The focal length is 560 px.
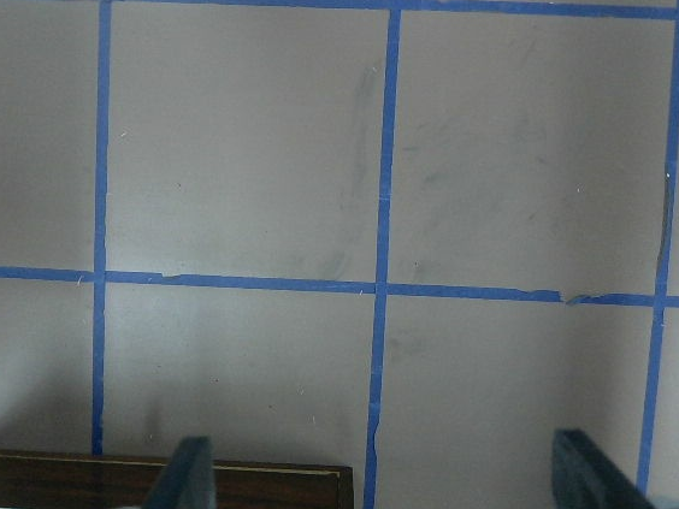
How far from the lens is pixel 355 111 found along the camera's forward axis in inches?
18.27

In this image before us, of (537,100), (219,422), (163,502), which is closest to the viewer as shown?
(163,502)

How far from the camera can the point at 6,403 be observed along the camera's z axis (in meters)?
0.493

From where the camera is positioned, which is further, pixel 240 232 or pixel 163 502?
pixel 240 232

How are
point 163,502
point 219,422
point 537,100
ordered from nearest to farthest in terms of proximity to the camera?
point 163,502
point 537,100
point 219,422

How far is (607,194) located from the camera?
0.467 m

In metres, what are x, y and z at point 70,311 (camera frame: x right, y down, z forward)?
(-0.233, 0.049, 0.484)

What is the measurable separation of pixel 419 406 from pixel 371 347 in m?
0.066

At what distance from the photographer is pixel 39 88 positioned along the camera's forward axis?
0.467 metres

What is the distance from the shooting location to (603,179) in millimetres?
466

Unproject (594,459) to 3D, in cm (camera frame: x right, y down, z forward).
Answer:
(5.8, 4.6, 12.8)

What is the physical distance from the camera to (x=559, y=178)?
1.530 feet

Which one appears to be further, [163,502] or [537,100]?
[537,100]

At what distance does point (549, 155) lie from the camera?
1.525ft

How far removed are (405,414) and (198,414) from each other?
18.0cm

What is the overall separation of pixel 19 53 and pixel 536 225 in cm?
45.8

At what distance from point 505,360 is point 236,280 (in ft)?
0.786

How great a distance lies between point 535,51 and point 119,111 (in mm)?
349

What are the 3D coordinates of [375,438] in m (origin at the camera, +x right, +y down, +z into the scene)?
(0.031, 0.160, 0.490)

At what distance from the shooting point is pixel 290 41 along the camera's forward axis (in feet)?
1.508

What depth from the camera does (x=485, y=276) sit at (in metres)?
0.475

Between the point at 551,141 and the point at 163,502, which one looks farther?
the point at 551,141

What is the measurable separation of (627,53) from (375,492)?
42.9 cm
